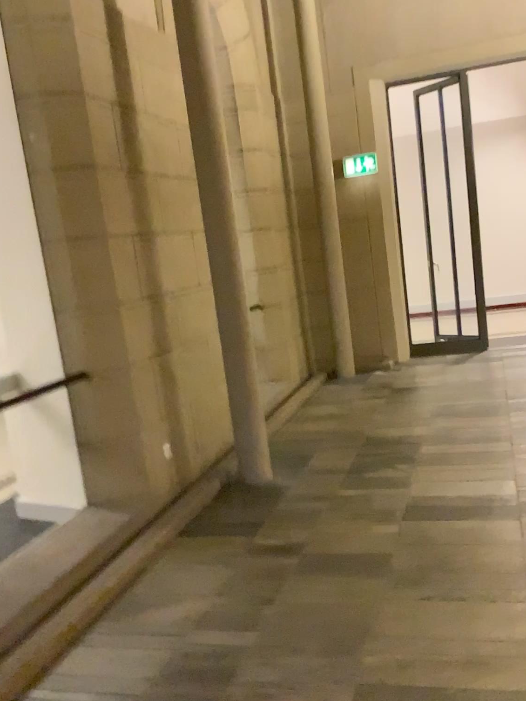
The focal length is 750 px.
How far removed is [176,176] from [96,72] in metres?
0.83

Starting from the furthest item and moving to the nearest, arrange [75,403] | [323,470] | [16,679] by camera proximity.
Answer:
[323,470], [75,403], [16,679]

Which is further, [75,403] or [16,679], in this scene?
[75,403]

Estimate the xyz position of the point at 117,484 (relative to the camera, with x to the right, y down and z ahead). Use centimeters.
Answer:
(-88, 81, 451)

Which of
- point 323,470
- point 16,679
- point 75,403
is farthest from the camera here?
point 323,470

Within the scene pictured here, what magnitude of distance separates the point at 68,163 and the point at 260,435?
2071mm

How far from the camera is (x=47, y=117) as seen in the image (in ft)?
13.6

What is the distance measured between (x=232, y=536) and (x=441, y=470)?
1421 millimetres

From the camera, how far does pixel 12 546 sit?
4147 mm

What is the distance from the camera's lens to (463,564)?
3.34 m

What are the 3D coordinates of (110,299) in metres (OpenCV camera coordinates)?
(-0.89, -0.30, 4.38)

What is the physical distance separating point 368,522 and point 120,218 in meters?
2.27

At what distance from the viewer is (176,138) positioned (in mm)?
4875

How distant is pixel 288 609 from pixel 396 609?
46cm

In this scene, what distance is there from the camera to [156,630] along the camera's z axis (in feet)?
10.2

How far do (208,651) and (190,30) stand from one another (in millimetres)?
3512

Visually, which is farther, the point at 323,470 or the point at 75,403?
the point at 323,470

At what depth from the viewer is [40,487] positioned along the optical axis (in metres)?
4.71

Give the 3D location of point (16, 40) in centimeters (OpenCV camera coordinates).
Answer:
(-133, -166, 410)

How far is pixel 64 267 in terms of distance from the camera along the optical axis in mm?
4268

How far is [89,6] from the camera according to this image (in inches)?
174

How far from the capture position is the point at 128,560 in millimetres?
3743
